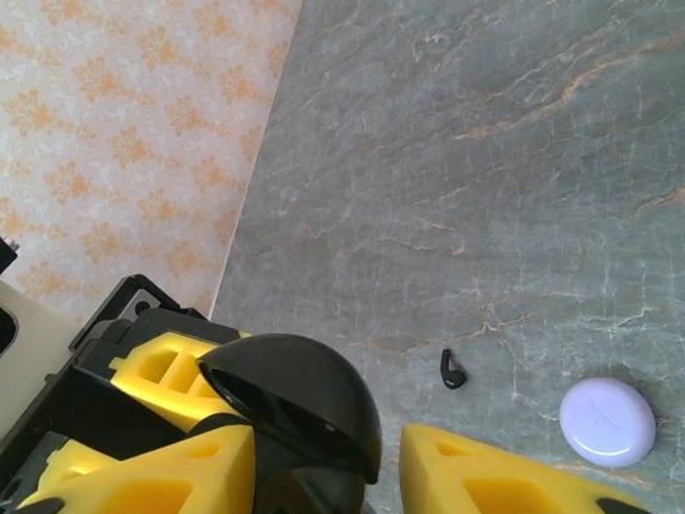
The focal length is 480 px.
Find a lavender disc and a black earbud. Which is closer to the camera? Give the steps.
Lavender disc: at (608, 423), depth ≈ 26.8 cm
Black earbud: at (454, 370), depth ≈ 37.1 cm
Compare the depths: 26.8 < 37.1
Closer to the camera: lavender disc
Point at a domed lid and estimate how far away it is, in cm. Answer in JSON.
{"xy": [298, 397], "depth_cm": 8.7}
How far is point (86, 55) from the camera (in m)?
0.624
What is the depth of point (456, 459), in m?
0.074
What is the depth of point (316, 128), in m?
0.596
